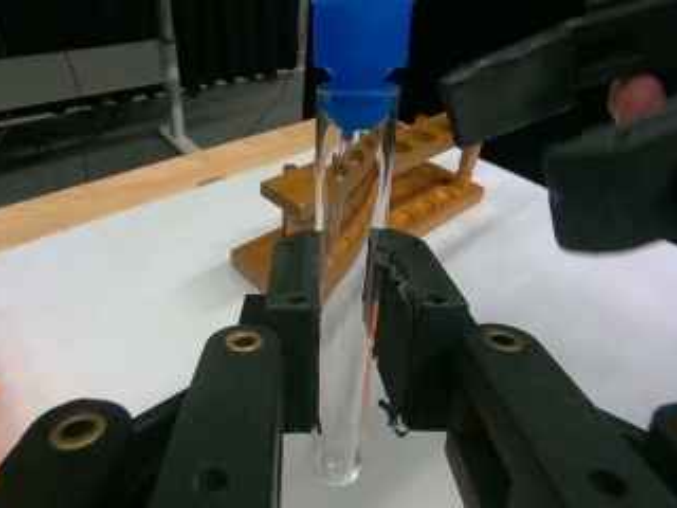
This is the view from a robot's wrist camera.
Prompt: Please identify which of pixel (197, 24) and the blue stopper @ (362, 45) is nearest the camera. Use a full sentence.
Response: Weighing pixel (197, 24) against the blue stopper @ (362, 45) for camera distance, the nearer is the blue stopper @ (362, 45).

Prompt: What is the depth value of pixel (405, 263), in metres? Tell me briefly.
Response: In camera coordinates, pixel (405, 263) has a depth of 0.087 m.

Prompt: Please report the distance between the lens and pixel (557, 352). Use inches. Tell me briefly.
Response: From the lens, pixel (557, 352) is about 12.1 in away.

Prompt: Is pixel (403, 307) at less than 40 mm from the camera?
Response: No.

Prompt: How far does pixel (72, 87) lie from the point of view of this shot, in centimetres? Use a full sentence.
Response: The estimated depth of pixel (72, 87) from the camera is 148.6 cm.

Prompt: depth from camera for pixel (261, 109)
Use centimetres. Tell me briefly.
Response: The depth of pixel (261, 109) is 221.7 cm.

